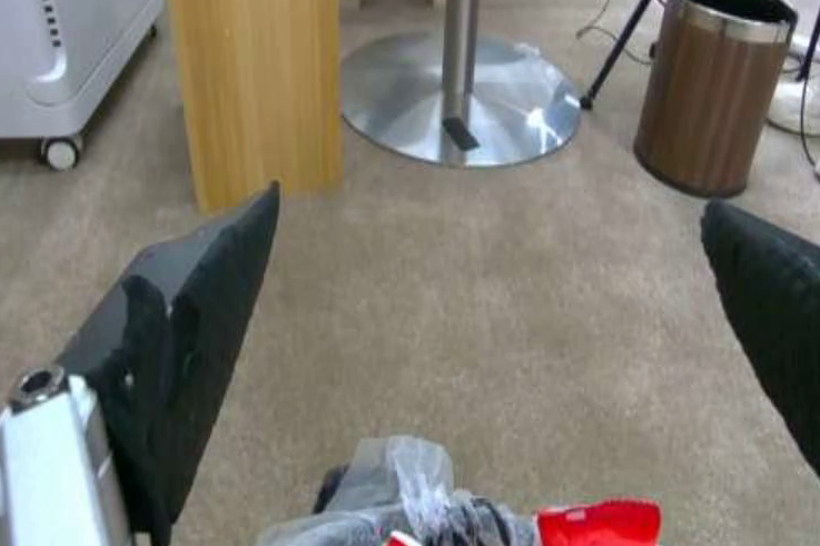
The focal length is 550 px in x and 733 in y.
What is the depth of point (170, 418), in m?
0.089
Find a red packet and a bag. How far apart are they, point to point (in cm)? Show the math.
Red packet: at (596, 533), depth ~ 23.6 cm
Bag: at (407, 505), depth ~ 25.3 cm
Offset across the image ~ 8.4 cm
Depth offset = 25.3 - 23.6 = 1.7 cm
Distance = sqrt(offset across the image**2 + depth offset**2) = sqrt(8.4**2 + 1.7**2) = 8.6 cm
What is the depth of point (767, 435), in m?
0.631
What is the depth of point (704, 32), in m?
0.894
